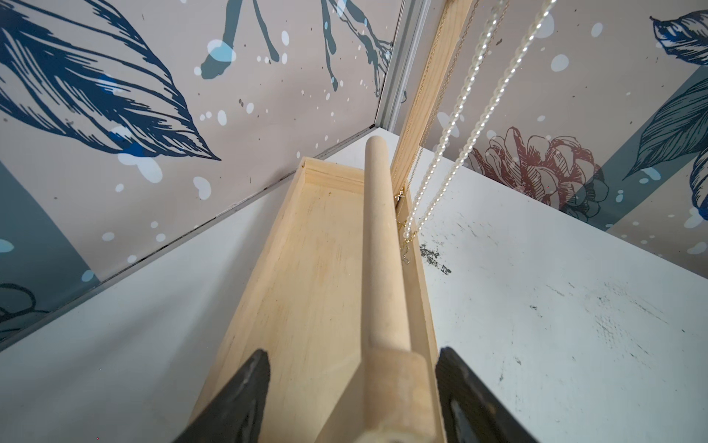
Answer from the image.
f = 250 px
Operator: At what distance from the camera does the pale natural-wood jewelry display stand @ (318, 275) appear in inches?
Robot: Roughly 10.0 inches.
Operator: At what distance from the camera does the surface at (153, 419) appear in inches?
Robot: Roughly 6.1 inches.
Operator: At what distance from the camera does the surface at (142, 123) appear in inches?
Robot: Roughly 8.3 inches.
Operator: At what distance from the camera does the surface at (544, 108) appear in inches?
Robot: Roughly 17.7 inches.
